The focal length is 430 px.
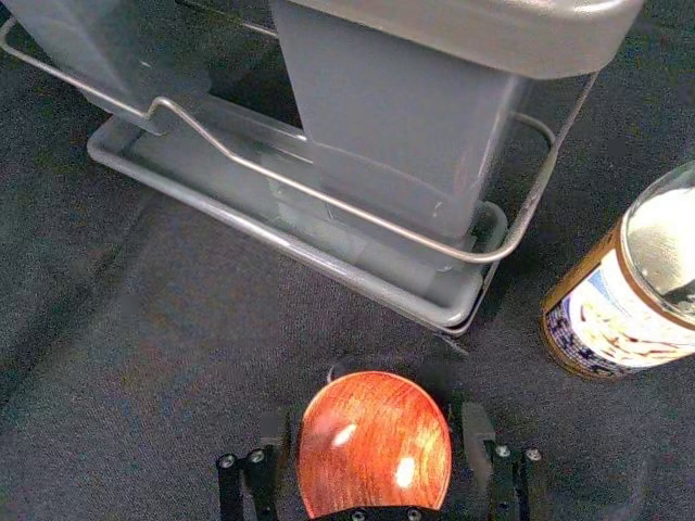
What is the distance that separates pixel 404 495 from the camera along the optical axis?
0.16 meters

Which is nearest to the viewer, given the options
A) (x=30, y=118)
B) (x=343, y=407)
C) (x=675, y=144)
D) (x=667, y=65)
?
(x=343, y=407)

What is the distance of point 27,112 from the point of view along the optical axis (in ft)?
0.95

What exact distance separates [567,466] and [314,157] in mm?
160

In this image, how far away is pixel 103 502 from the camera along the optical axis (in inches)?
7.28

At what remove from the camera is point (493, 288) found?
8.23 inches

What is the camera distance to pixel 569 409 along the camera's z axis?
0.599 ft

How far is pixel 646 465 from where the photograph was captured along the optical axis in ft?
0.56

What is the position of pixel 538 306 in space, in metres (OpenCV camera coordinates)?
(0.091, 0.022, 0.204)

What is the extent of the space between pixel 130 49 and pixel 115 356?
0.465ft

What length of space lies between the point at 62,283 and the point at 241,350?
11.1 centimetres

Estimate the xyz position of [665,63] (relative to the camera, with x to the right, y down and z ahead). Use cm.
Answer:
(19.6, -12.2, 26.1)

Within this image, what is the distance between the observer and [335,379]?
19.8cm

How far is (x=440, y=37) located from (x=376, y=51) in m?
0.02

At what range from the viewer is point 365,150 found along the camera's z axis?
5.13 inches

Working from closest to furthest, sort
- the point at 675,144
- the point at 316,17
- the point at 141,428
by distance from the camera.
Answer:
the point at 316,17 → the point at 141,428 → the point at 675,144

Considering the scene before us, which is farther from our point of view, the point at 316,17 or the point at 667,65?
the point at 667,65

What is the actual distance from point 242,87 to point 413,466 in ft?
0.80

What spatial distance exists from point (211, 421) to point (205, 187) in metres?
0.12

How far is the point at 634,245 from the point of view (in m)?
0.12

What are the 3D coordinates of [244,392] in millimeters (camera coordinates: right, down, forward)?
(-47, 61, 199)

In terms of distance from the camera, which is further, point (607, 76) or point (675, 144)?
point (607, 76)

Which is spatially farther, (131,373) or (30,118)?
(30,118)
